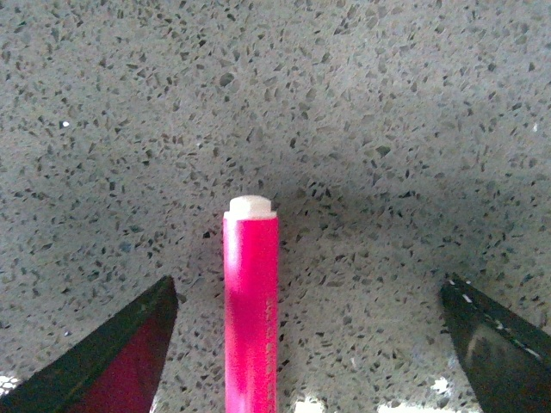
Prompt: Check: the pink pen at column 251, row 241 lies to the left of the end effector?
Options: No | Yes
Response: Yes

